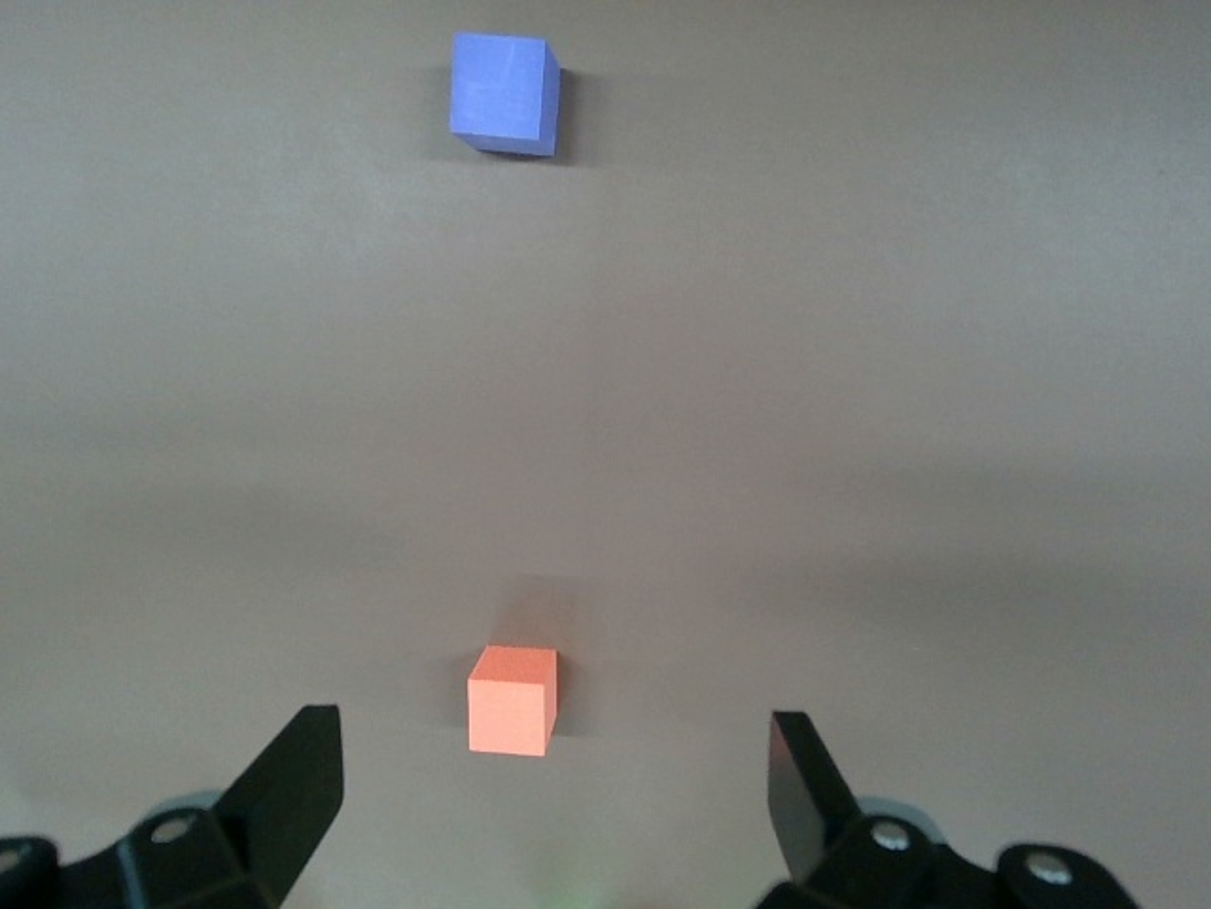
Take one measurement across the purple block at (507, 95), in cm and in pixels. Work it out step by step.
Actual size ≈ 7.1 cm
Opposite edges: (450, 91), (558, 99)
Size in pixels = √((558 − 450)² + (99 − 91)²) = 108 px
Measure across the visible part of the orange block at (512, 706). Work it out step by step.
Actual size ≈ 8.5 cm
Opposite edges: (512, 646), (512, 754)
Size in pixels = 754 − 646 = 108 px
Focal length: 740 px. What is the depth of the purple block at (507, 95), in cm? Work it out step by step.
Depth = focal length × actual size / size in pixels = 740 × 7.1 / 108 = 48.6 cm
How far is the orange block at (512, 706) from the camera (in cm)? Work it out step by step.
Depth = focal length × actual size / size in pixels = 740 × 8.5 / 108 = 58.2 cm
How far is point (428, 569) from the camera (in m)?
0.61
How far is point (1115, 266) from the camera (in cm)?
51.5
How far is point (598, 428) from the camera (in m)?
0.57
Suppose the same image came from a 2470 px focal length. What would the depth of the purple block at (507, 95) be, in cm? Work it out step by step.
Depth = focal length × actual size / size in pixels = 2470 × 7.1 / 108 = 162.4 cm
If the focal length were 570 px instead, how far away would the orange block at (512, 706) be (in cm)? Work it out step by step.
Depth = focal length × actual size / size in pixels = 570 × 8.5 / 108 = 44.9 cm
